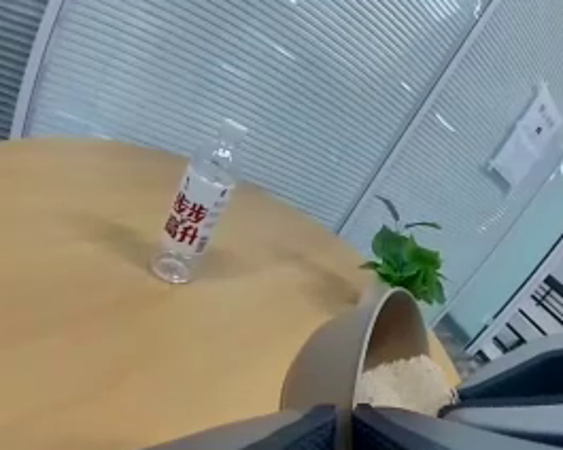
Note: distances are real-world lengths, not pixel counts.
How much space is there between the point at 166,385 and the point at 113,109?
2.503ft

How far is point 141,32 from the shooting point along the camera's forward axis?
738 millimetres

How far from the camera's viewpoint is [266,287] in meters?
0.536

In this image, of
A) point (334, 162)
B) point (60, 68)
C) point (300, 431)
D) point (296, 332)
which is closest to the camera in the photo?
point (300, 431)

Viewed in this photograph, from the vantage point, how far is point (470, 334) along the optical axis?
81.57 inches

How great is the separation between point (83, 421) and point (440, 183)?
53.06 inches

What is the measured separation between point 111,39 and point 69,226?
0.560m

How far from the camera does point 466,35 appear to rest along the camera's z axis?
3.040 ft

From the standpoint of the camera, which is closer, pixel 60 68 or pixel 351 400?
pixel 351 400

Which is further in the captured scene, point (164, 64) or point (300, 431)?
point (164, 64)

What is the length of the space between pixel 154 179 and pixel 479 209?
140.5 cm

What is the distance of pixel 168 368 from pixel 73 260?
19.0cm

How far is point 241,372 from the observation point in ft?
1.173

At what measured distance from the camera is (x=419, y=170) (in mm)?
1172

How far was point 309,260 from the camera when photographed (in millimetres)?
707

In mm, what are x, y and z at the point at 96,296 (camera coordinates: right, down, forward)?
(-218, 80, 356)

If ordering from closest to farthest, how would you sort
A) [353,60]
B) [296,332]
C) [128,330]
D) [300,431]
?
[300,431] < [128,330] < [296,332] < [353,60]

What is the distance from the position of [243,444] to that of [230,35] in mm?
919

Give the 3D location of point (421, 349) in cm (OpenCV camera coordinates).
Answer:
(7.4, 6.7, 15.3)

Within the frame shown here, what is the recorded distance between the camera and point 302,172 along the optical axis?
1.049 metres

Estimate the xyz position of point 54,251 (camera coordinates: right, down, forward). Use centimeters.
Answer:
(-29.0, 3.0, 37.8)

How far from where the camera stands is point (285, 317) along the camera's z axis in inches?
19.30

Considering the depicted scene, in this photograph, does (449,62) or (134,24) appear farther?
(449,62)
